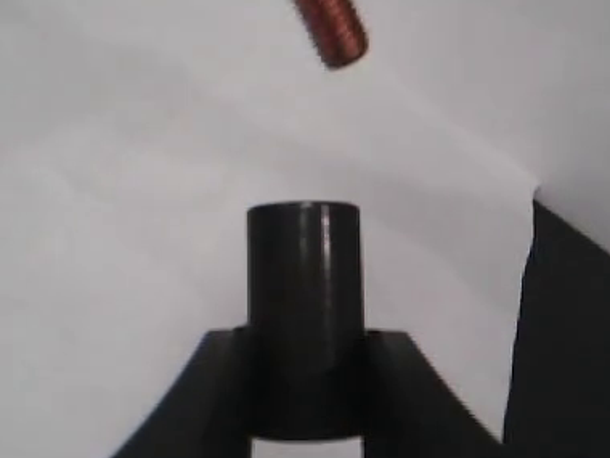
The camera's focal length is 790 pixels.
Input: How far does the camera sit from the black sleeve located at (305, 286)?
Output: Approximately 11.7 cm.
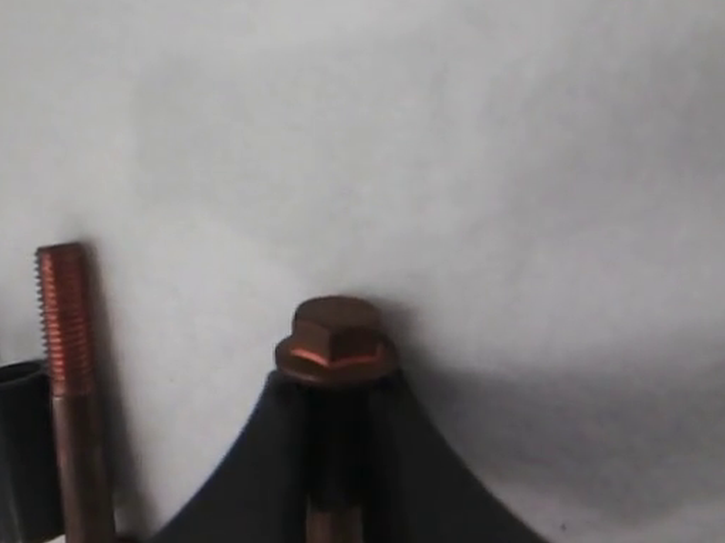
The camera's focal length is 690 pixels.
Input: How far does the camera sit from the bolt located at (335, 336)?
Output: Approximately 10.3 cm.
